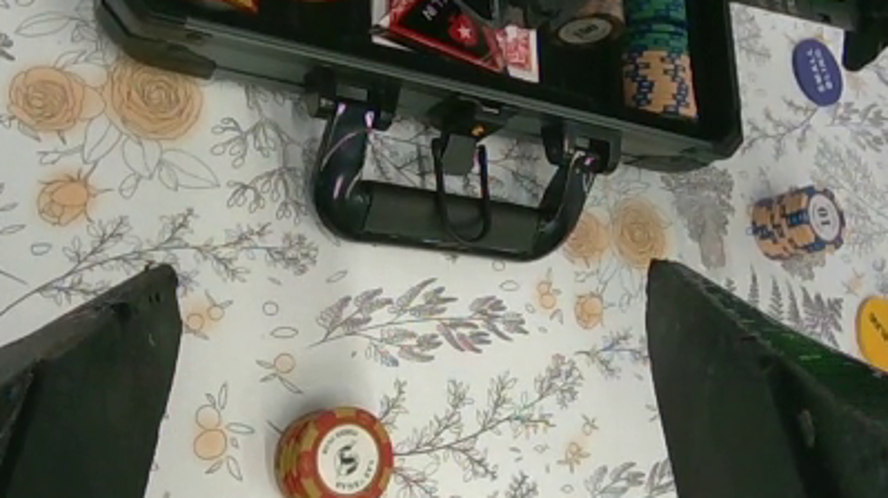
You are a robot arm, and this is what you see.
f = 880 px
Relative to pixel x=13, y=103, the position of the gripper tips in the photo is lower.
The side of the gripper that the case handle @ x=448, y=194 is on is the right.
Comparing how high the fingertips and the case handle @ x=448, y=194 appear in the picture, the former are lower.
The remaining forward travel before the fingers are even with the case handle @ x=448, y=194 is 16.3 centimeters.
